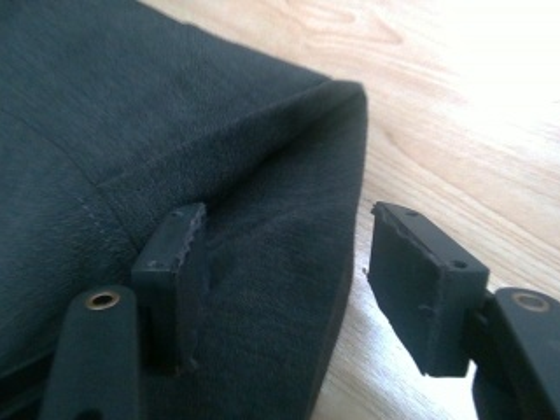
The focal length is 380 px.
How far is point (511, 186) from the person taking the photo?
149 mm

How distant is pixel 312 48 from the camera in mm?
180

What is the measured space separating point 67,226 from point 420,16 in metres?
0.18

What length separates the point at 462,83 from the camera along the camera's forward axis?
170mm

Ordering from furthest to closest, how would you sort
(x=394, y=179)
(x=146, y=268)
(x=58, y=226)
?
1. (x=394, y=179)
2. (x=58, y=226)
3. (x=146, y=268)

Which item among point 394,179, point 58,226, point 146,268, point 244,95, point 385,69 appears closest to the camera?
point 146,268

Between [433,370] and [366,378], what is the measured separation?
0.160 ft

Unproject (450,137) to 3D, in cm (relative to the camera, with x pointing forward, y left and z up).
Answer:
(15.9, -6.9, 2.9)

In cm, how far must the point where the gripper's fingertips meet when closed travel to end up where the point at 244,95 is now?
4.7

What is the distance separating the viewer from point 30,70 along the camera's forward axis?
13.1cm

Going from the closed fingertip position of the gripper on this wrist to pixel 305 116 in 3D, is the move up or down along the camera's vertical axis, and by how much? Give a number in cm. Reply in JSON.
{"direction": "up", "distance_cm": 3.6}

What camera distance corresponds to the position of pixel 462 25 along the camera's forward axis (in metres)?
0.18

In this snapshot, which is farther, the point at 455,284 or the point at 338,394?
the point at 338,394

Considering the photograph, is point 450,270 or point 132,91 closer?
point 450,270

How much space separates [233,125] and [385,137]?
0.239 feet

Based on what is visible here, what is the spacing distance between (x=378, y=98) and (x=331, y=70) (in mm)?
25

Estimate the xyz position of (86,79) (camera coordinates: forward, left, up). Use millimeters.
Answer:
(126, 66, 45)

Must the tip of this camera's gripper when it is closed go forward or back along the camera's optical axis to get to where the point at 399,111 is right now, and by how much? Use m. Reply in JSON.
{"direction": "forward", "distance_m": 0.052}

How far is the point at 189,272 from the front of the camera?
75 mm

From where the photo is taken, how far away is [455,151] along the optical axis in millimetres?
156

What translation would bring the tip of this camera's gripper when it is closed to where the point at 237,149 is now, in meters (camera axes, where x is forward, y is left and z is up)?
(0.001, 0.015, 0.027)

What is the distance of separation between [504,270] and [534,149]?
0.176 ft

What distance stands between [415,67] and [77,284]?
16.2 cm

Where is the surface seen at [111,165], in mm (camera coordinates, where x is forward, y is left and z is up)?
(103, 47, 12)

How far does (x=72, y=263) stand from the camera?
87 millimetres

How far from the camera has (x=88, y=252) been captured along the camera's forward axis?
0.282 ft
